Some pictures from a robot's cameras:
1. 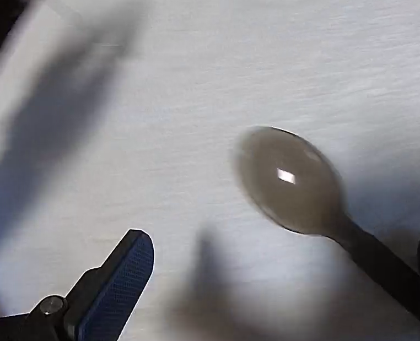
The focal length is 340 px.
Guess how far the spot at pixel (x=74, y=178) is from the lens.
22.0 cm.

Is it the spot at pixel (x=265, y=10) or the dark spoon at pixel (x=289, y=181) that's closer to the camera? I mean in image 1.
The dark spoon at pixel (x=289, y=181).

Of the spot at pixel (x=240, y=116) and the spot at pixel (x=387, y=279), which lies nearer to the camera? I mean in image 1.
The spot at pixel (x=387, y=279).

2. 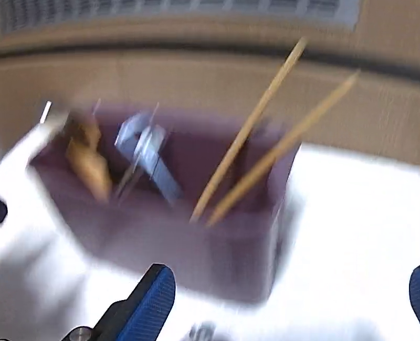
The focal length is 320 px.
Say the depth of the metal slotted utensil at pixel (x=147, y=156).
22.8 cm.

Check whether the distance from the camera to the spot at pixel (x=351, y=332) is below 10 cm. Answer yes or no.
No.

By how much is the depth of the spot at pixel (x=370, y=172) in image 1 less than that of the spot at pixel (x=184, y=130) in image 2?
10.3 cm.

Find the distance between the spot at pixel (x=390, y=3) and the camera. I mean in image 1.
13.9 cm.

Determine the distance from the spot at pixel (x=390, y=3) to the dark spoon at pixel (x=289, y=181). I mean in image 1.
10.7 cm.

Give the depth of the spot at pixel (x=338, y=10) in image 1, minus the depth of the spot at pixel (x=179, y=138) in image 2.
-8.2 cm.

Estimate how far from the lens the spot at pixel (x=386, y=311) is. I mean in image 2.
20.0 cm.

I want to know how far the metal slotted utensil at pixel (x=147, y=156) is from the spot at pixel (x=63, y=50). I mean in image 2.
33.0 cm.

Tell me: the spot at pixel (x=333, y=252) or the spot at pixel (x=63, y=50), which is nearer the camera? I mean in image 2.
The spot at pixel (x=333, y=252).

